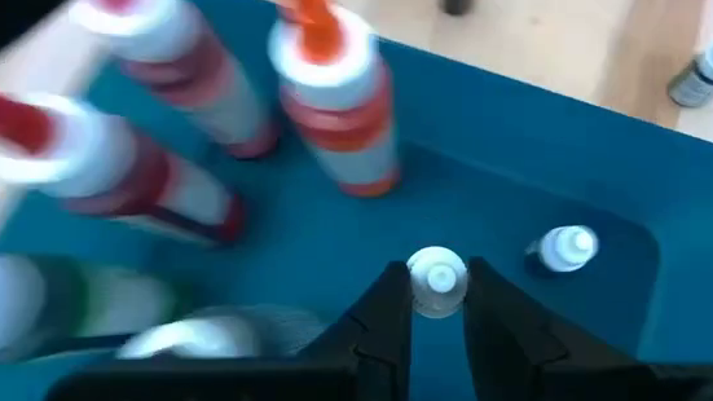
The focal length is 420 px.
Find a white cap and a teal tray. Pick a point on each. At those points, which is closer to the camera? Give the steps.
White cap: pixel (16, 282), depth ≈ 11.5 cm
Teal tray: pixel (527, 161), depth ≈ 20.0 cm
Comparison: 11.5 < 20.0
Closer to the camera: white cap
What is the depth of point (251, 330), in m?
0.133
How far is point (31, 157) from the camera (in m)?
0.116
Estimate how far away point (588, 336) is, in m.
0.066
